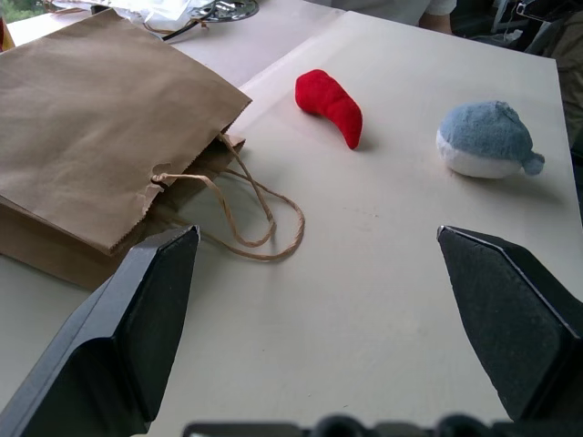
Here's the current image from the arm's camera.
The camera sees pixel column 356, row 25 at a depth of 65.9 cm.
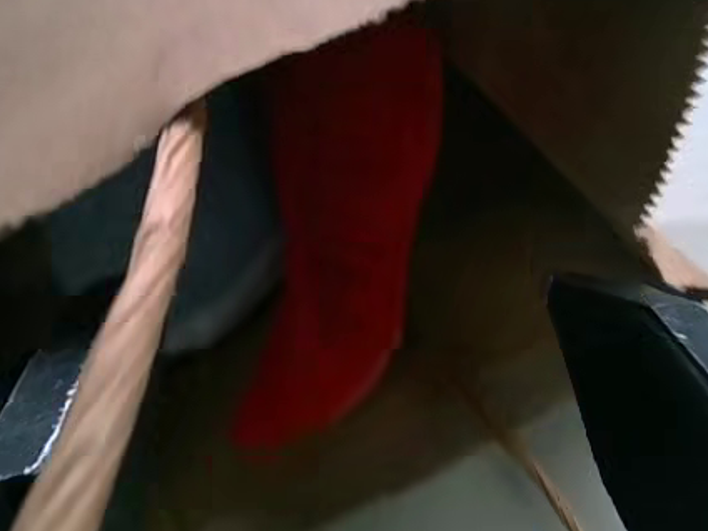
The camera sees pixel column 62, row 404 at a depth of 6.2 cm.
